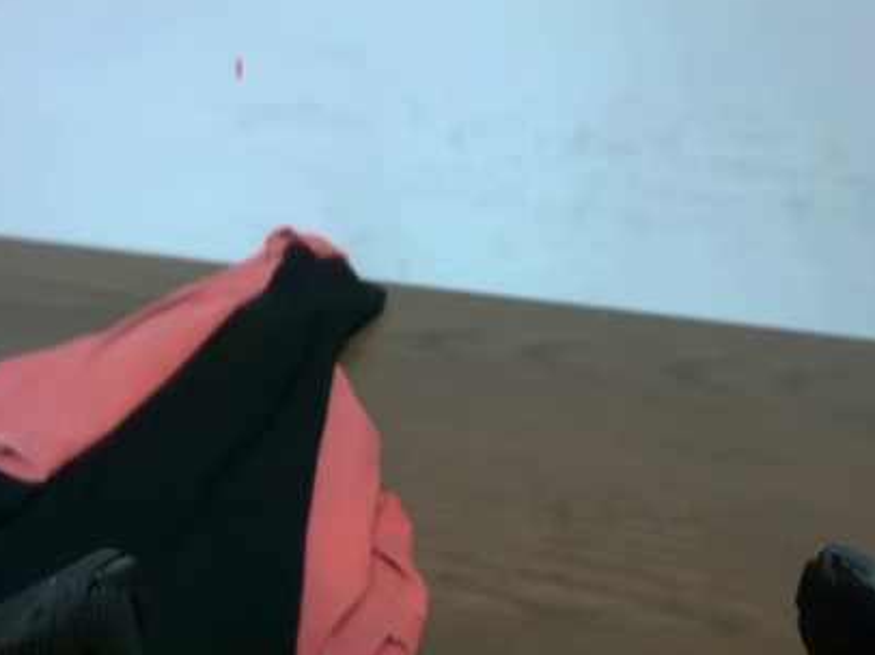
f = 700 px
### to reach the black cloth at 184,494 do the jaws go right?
no

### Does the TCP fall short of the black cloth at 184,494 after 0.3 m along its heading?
no

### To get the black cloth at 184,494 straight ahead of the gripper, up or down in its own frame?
down

